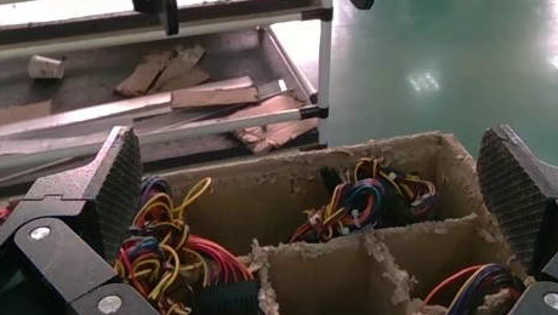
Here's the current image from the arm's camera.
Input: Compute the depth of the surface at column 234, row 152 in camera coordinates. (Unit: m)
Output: Roughly 1.42 metres.
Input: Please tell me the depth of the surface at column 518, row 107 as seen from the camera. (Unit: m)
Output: Estimated at 2.39 metres.
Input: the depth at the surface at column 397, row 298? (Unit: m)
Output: I'd say 0.39 metres.
